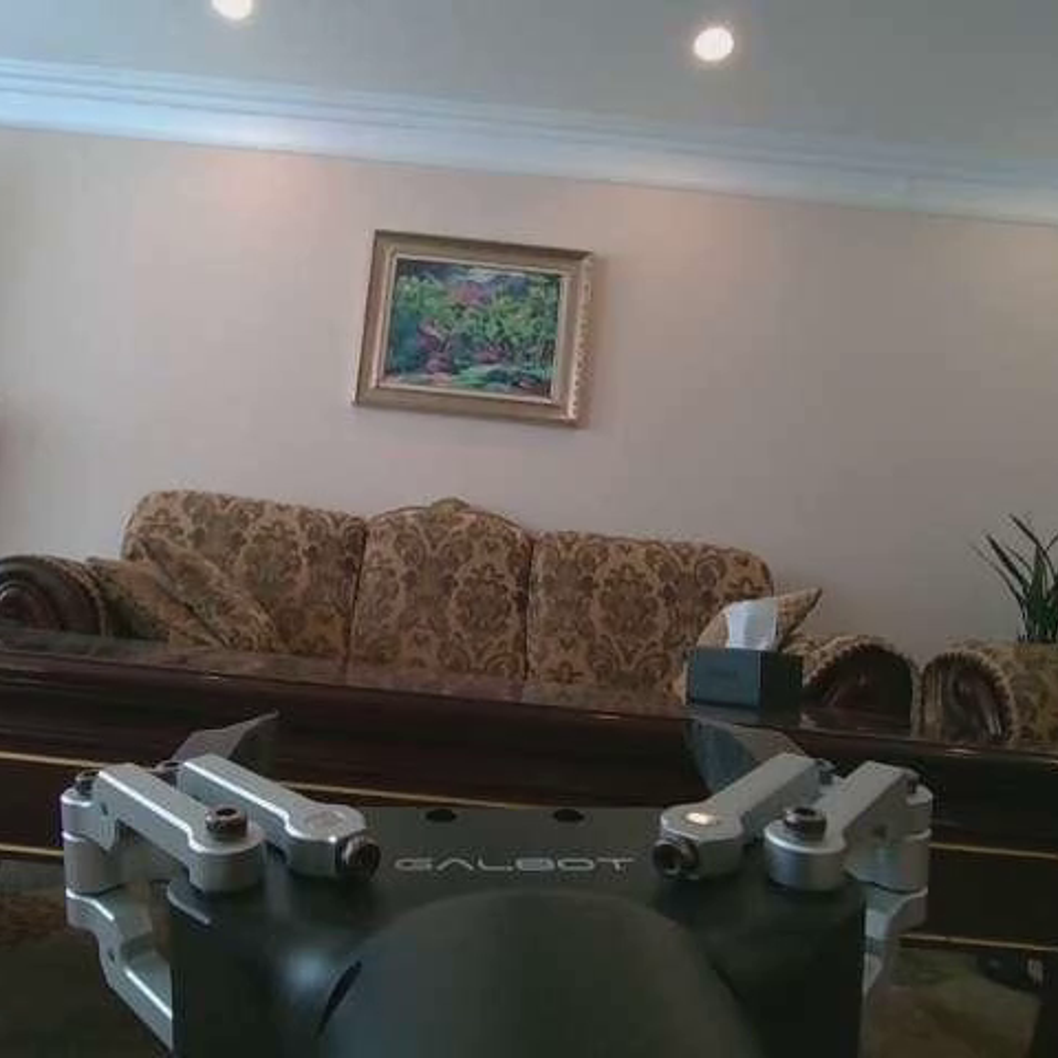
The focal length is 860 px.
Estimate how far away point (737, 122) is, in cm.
307.3
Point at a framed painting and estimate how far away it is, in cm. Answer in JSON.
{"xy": [474, 329], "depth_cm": 305.6}
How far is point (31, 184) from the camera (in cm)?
311.7
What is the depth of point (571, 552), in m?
2.69
